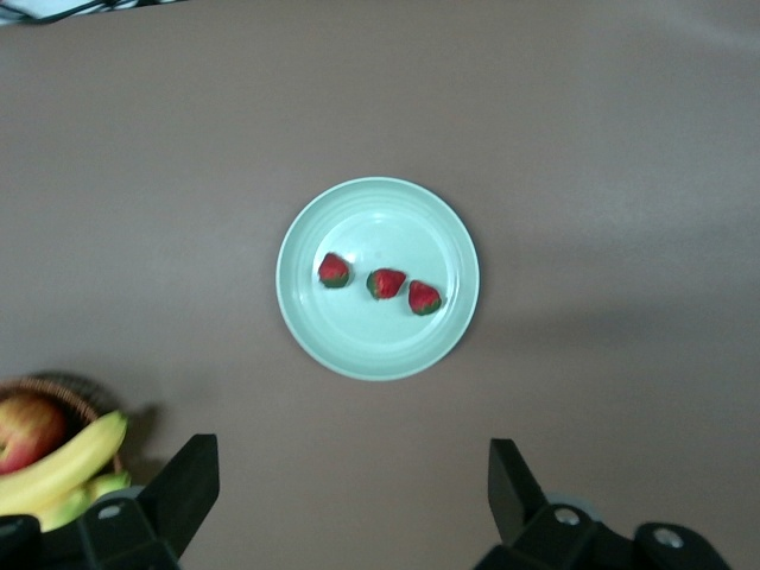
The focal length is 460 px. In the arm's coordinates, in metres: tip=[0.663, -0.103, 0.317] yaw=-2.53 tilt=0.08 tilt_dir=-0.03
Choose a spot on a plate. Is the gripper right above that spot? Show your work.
Plate: at (378, 344)
Going straight down, the gripper lands at: (394, 338)
Offset right in the picture ~ -0.017 m
Offset up in the picture ~ -0.007 m
Picture right, in the arm's axes = (cos(yaw), sin(yaw)) = (cos(-2.53), sin(-2.53)) = (-0.819, -0.574)
Picture up, in the arm's axes = (-sin(yaw), cos(yaw)) = (0.574, -0.819)
Move = offset right * picture right + offset up * picture up = -0.017 * (-0.819, -0.574) + (-0.007) * (0.574, -0.819) = (0.010, 0.015) m
New position = tip + move = (0.663, -0.103) + (0.010, 0.015) = (0.673, -0.088) m
Length of the move = sqrt(0.010**2 + 0.015**2) = 0.018 m
Lined up (within 0.02 m)? 0.018 < 0.02, so yes
